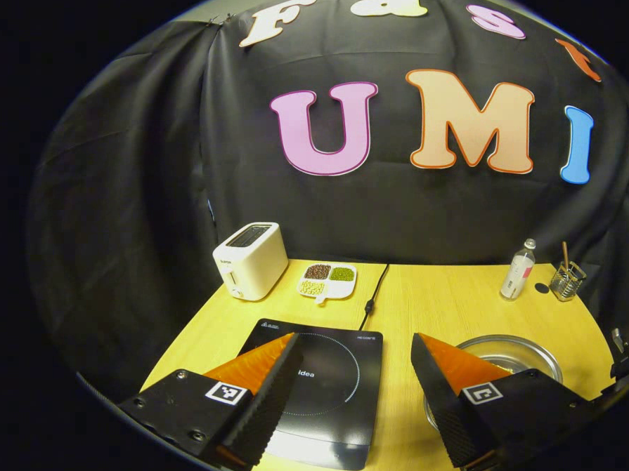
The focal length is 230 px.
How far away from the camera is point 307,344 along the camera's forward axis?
0.37 meters

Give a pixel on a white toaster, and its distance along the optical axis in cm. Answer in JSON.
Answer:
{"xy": [250, 260], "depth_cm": 52.9}

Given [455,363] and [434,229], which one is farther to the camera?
[434,229]

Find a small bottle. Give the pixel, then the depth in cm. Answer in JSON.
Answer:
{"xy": [517, 269], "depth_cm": 36.6}

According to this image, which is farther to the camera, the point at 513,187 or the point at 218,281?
the point at 218,281

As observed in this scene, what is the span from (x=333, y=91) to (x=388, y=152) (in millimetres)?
237

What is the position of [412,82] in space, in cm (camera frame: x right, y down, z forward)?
(20.5, -42.3, 37.9)

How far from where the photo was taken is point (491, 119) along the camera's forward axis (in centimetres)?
35.1

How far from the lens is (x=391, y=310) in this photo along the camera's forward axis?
0.48 metres

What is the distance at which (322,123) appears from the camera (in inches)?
20.50

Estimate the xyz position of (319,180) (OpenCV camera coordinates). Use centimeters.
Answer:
(1.0, -16.9, 59.6)

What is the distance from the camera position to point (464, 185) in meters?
0.47

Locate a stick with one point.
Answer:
[565,254]

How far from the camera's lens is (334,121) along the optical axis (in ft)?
1.67

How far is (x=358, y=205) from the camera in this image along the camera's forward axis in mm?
592

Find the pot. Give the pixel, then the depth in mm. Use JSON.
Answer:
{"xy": [515, 349], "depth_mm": 224}

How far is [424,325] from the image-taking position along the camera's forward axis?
0.42 metres

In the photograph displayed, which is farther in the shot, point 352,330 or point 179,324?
point 179,324

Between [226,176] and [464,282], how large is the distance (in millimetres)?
828

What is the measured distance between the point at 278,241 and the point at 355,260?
0.802 feet

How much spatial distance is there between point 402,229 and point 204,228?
0.70m

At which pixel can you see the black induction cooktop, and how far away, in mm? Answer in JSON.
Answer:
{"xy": [329, 386], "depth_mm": 281}
